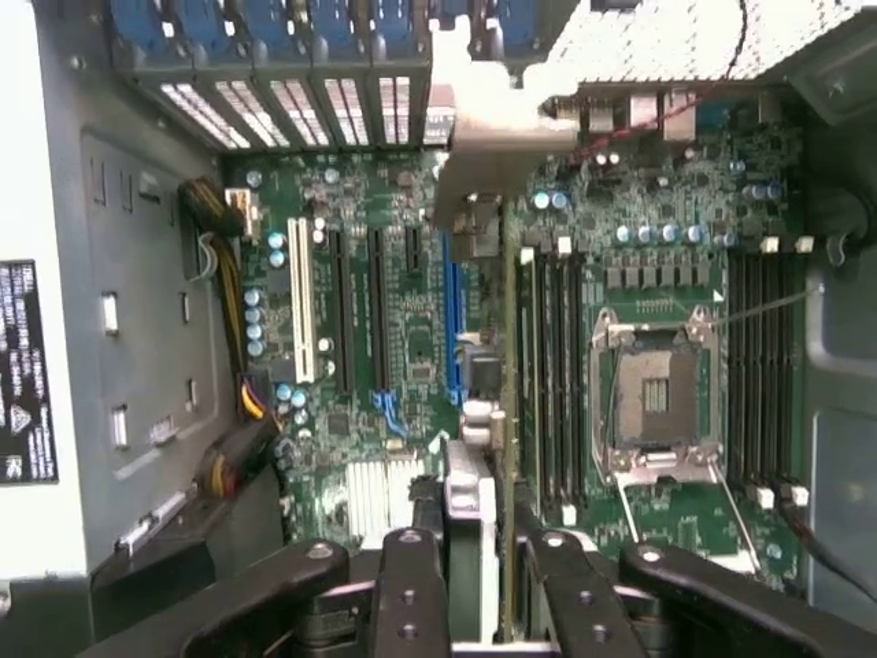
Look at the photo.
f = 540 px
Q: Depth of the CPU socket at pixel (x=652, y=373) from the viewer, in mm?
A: 308 millimeters
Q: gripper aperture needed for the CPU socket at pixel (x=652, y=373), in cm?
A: 7.7 centimeters
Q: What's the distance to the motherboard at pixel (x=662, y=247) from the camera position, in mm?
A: 306 millimeters
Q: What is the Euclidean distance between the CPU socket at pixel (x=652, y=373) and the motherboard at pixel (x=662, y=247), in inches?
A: 2.8 inches
